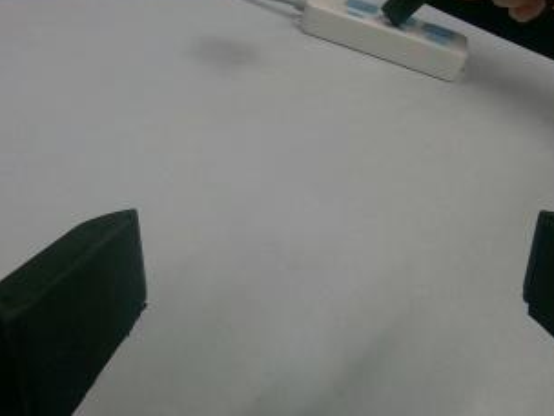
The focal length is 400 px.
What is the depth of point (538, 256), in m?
0.087
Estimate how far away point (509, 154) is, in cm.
30.7
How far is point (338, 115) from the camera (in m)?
0.296
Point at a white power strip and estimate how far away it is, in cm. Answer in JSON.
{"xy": [423, 46], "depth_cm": 37.3}
